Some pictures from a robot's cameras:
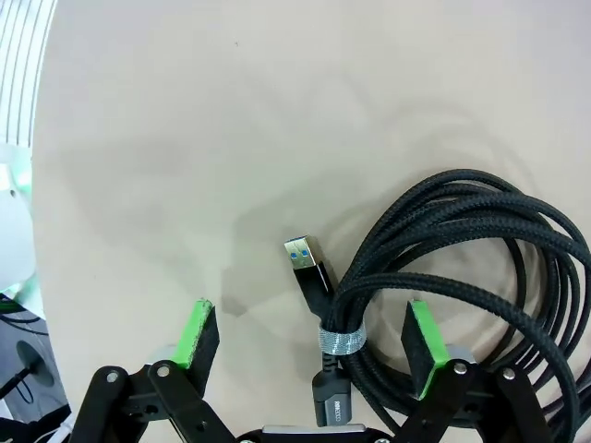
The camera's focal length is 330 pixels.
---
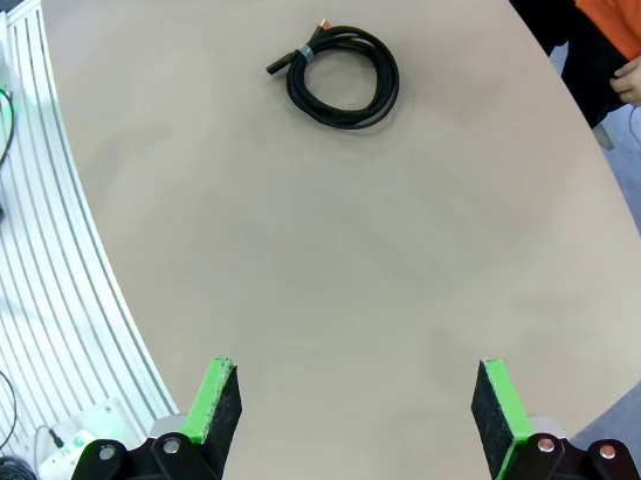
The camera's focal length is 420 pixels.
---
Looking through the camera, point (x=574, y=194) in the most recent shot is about 45.4 cm away.
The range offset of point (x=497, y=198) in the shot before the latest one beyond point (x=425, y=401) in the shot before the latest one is 2.8 cm.
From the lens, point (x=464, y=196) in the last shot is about 45.3 cm away.
